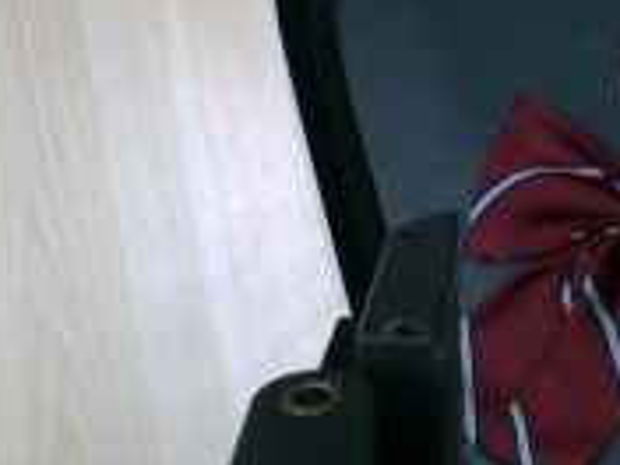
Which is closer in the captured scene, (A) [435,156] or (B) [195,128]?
(A) [435,156]

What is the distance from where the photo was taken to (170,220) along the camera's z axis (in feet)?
1.039

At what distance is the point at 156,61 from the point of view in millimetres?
336

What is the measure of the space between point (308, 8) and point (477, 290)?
13.2 cm

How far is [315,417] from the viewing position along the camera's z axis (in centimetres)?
6.8

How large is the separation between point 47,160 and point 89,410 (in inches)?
4.15

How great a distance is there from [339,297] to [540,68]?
0.111 meters

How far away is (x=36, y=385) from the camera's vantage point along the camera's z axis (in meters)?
0.322

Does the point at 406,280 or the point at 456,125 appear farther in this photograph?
the point at 456,125

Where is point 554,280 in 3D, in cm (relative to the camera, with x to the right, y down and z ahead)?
(8.0, 1.6, 24.3)

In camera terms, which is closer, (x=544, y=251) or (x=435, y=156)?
(x=544, y=251)

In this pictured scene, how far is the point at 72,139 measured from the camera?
0.342 metres

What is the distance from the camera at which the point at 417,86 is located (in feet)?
0.937

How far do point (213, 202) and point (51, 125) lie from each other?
3.36 inches

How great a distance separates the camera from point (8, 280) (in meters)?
0.338

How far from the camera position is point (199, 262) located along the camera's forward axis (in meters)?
0.308

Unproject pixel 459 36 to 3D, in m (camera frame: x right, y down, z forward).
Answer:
(0.057, -0.074, 0.284)

